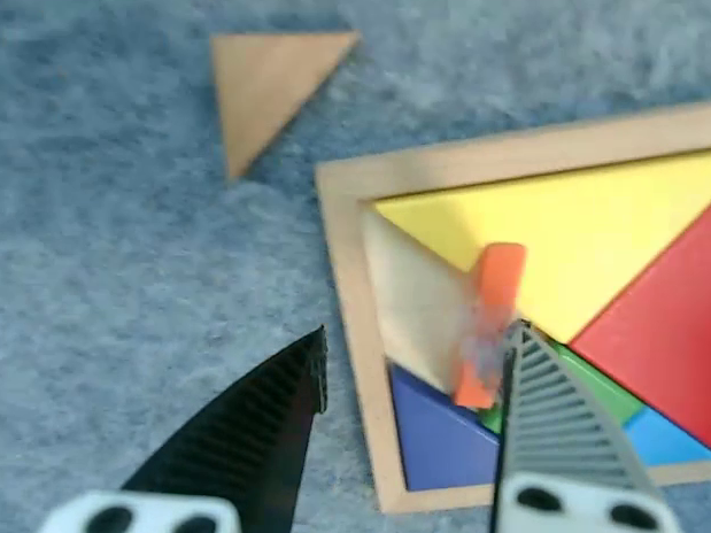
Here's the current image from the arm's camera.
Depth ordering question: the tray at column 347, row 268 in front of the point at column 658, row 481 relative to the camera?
Yes.
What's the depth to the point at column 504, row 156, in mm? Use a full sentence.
The point at column 504, row 156 sits 128 mm from the camera.
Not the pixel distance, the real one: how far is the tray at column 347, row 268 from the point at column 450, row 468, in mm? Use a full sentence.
The Euclidean distance from the tray at column 347, row 268 to the point at column 450, row 468 measures 78 mm.
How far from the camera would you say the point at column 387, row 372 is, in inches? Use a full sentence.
The camera is separated from the point at column 387, row 372 by 6.2 in.
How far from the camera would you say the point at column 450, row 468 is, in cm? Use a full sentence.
The distance from the camera to the point at column 450, row 468 is 16.8 cm.
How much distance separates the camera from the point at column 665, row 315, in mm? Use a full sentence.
The camera is separated from the point at column 665, row 315 by 142 mm.
